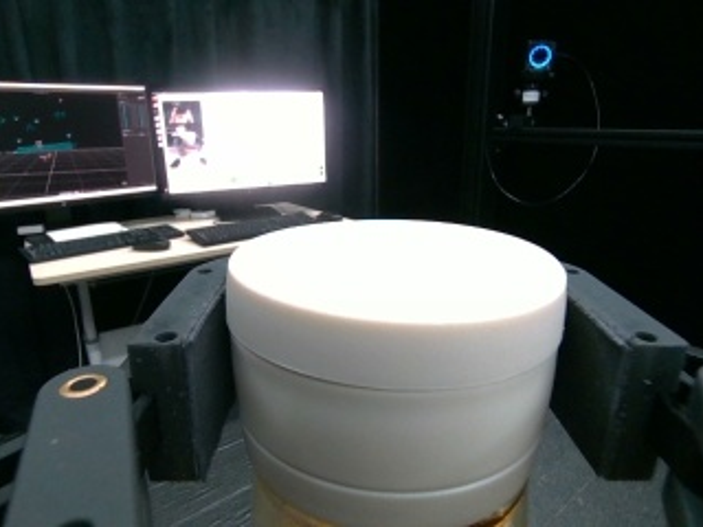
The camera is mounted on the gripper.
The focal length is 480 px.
Of the white lid at <396, 288> and the spot at pixel <422, 141>, the one with the larger depth is the spot at pixel <422, 141>.
Of the spot at pixel <29, 247> and the spot at pixel <251, 167>, the one with the larger depth is the spot at pixel <251, 167>.
Of the spot at pixel <425, 359> and the spot at pixel <84, 251>, the one with the larger depth is the spot at pixel <84, 251>.
Of the spot at pixel <409, 174> and the spot at pixel <253, 178>, the one with the larger depth is the spot at pixel <253, 178>.
